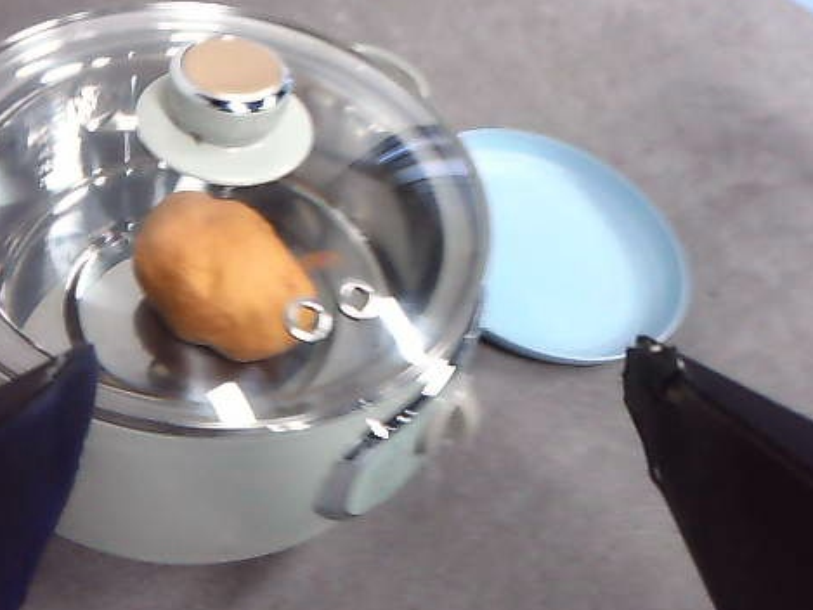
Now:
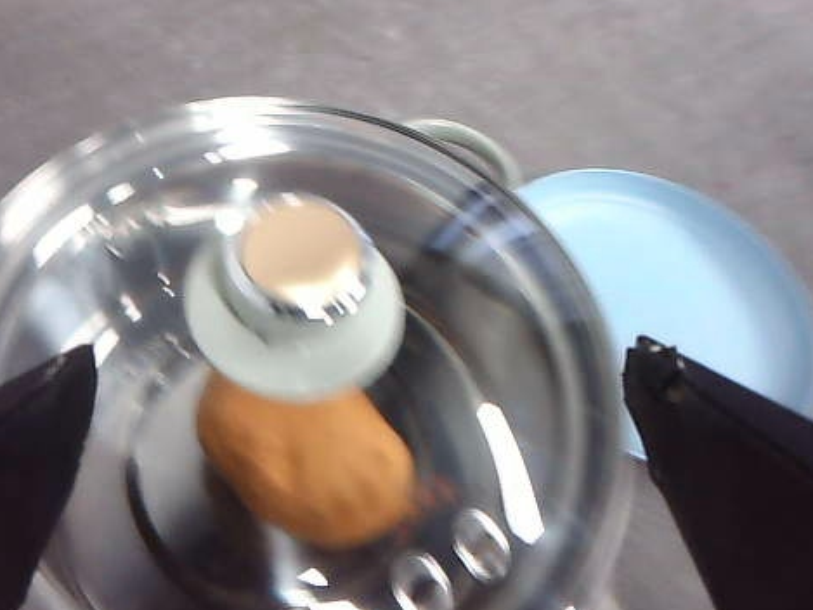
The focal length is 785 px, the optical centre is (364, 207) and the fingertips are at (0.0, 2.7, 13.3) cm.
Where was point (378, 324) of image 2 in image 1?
[291, 141]
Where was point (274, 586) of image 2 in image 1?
[188, 395]
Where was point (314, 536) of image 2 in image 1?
[229, 342]
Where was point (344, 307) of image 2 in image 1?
[262, 104]
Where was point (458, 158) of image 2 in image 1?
[375, 65]
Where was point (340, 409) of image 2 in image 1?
[258, 239]
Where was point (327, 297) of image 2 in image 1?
[250, 98]
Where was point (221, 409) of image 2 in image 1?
[158, 236]
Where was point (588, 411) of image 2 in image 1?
[466, 248]
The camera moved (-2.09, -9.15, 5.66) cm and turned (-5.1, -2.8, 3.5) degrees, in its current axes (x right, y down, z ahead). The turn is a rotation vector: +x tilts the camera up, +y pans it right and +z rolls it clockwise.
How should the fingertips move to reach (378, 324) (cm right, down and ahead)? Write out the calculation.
Match in image 1: (291, 141)
Lens distortion: small
Corrected for the turn = (291, 141) rotated by (5.1, 2.8, -3.5) degrees = (323, 74)
Shift in y = 74 - 324 = -250 px
Pixels from centre = 74 - 207 = -133 px
Depth = (focal length × move down - pixels from centre × move ahead) / shift = (785 × (-9.15) - (-133) × 5.66) / (-250) = (-7182.75 - (-752.78)) / (-250) = -6429.97 / (-250) = 25.7 cm
Right of the camera = (x - centre x) × depth / focal length = (378 - 364) × 25.7 / 785 = 0.5 cm
Down from the camera = (y - centre y) × depth / focal length = (324 - 207) × 25.7 / 785 = 3.8 cm
Offset = (right, down, depth) - fingertips = (0.5, 3.8, 25.7) - (0.0, 2.7, 13.3) = (0.5, 1.1, 12.4) cm
Would closing now pinch that exact spot? no
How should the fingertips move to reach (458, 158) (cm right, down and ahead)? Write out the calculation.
Match in image 1: (375, 65)
Lens distortion: small
Corrected for the turn = (375, 65) rotated by (5.1, 2.8, -3.5) degrees = (403, -10)
Shift in y = -10 - 158 = -168 px
Pixels from centre = -10 - 207 = -217 px
Depth = (focal length × move down - pixels from centre × move ahead) / shift = (785 × (-9.15) - (-217) × 5.66) / (-168) = (-7182.75 - (-1228.22)) / (-168) = -5954.53 / (-168) = 35.4 cm
Right of the camera = (x - centre x) × depth / focal length = (458 - 364) × 35.4 / 785 = 4.2 cm
Down from the camera = (y - centre y) × depth / focal length = (158 - 207) × 35.4 / 785 = -2.2 cm
Offset = (right, down, depth) - fingertips = (4.2, -2.2, 35.4) - (0.0, 2.7, 13.3) = (4.2, -4.9, 22.1) cm
Would closing now pinch that exact spot? no
